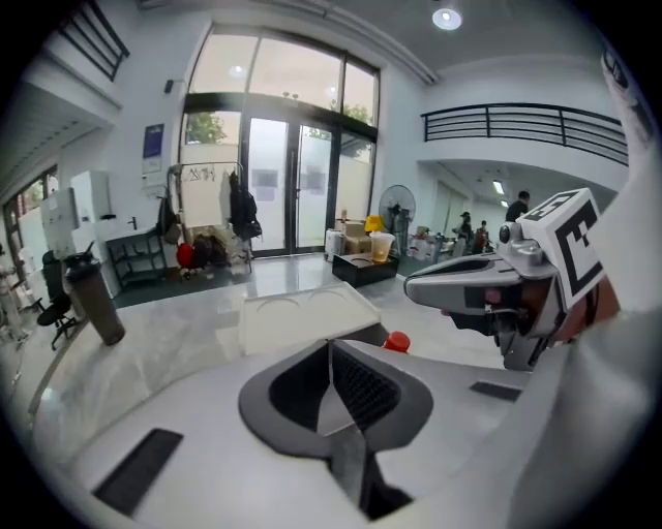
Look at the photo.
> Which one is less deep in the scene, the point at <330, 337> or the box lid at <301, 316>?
The point at <330, 337>, by the look of it.
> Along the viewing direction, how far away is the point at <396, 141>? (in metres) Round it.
About 2.68 metres.
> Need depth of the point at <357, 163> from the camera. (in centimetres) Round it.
Roughly 285 centimetres from the viewpoint.
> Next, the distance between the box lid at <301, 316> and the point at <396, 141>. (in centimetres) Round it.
Estimated: 393 centimetres.
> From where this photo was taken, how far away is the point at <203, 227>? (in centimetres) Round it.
About 202 centimetres from the camera.
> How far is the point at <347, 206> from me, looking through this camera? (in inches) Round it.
The point at <347, 206> sits about 122 inches away.
